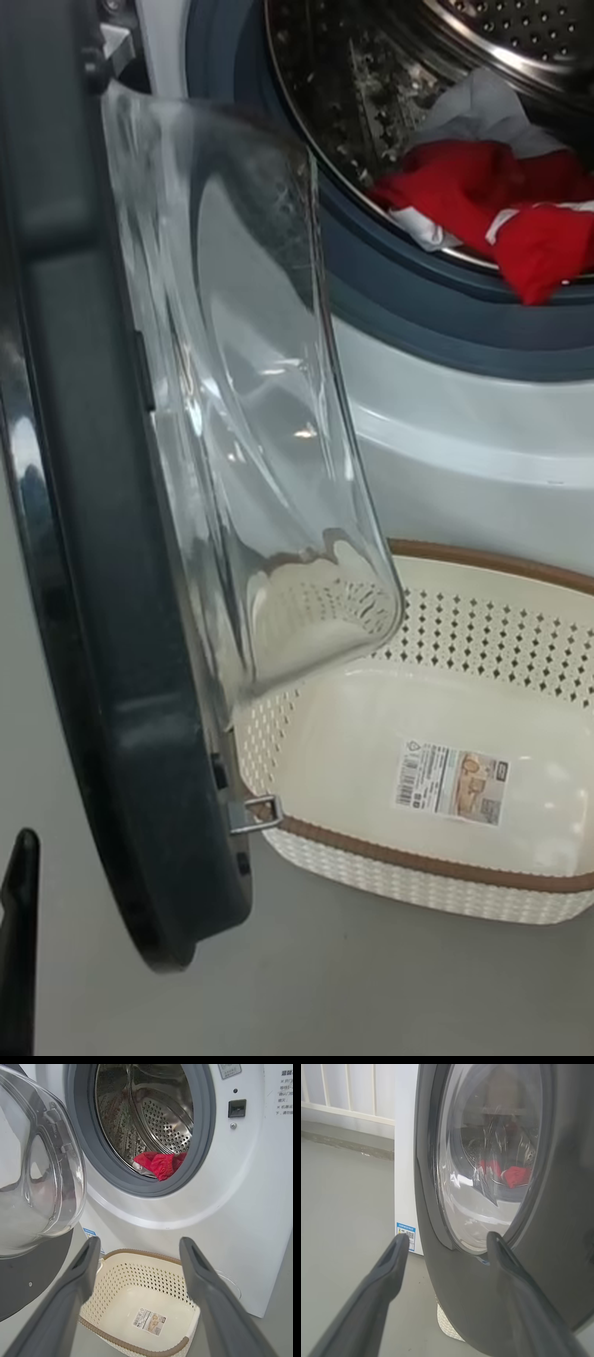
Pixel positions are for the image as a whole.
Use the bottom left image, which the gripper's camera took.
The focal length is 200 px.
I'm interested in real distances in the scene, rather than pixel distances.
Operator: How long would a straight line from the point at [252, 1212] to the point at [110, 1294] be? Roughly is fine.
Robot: 0.44 m.
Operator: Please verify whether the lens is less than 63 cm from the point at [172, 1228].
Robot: Yes.
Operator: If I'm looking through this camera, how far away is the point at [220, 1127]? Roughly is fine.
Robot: 0.30 m.
